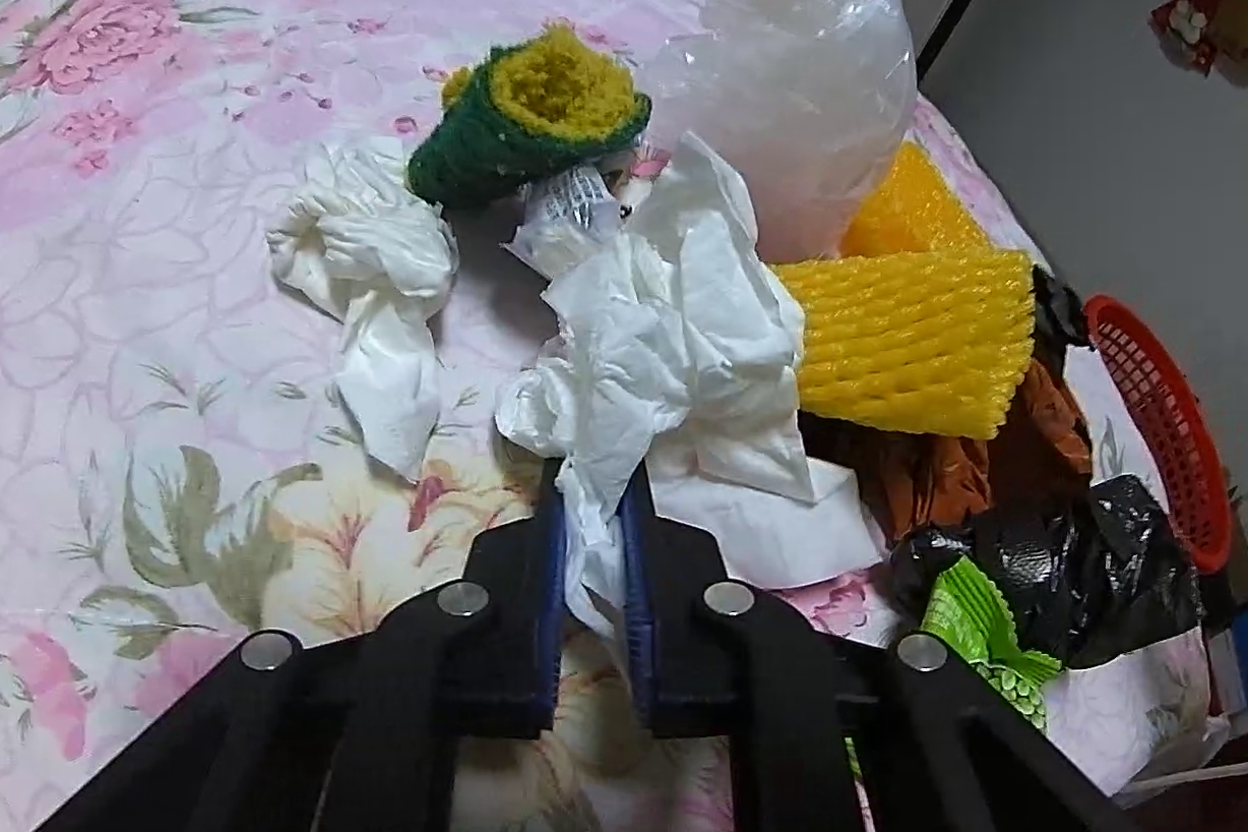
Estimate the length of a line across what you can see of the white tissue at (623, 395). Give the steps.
Real size ≈ 6.0 cm
Endpoints: (516, 443), (802, 316)
Size in pixels = √((802 - 516)² + (443 - 316)²) = 313 px
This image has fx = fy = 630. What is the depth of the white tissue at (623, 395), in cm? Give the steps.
Distance from the camera = focal length × real size / size in pixels = 630 × 6.0 / 313 = 12.1 cm
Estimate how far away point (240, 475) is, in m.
0.107
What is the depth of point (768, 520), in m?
0.120
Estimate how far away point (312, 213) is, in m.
0.129
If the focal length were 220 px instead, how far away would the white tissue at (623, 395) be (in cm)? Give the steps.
Distance from the camera = focal length × real size / size in pixels = 220 × 6.0 / 313 = 4.2 cm
